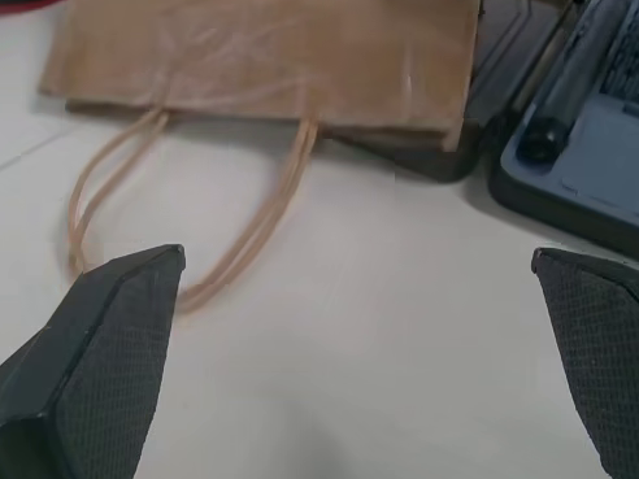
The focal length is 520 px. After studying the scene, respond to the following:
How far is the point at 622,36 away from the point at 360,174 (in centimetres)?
15.7

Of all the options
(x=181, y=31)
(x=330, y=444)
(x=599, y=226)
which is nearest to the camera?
(x=330, y=444)

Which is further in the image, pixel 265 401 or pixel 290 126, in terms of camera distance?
pixel 290 126

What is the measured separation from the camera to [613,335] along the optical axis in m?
0.08

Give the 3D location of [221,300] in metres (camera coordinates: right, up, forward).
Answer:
(-0.036, -0.022, 0.189)

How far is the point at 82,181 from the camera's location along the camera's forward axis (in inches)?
9.02

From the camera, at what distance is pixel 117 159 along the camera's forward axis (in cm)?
24.1

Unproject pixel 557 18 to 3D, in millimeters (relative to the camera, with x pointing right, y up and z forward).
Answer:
(139, 129, 294)

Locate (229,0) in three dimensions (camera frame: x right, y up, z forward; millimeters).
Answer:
(-42, 112, 235)

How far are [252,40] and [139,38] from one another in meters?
0.06

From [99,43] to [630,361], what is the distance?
0.26 metres

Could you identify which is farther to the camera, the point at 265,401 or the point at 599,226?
the point at 599,226

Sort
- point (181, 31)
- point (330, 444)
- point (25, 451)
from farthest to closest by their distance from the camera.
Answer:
point (181, 31), point (330, 444), point (25, 451)

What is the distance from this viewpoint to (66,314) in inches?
2.73

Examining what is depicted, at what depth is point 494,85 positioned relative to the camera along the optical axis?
0.842ft

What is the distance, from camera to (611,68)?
0.24 meters

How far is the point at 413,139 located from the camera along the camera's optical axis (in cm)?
21.8

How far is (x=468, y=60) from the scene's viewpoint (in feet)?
0.68

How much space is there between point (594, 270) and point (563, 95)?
0.553 feet

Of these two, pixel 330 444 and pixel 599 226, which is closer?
pixel 330 444

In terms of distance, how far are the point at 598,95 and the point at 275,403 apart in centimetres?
20.0

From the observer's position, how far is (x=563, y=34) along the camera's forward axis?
0.927 ft

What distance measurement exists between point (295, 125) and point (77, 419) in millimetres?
204
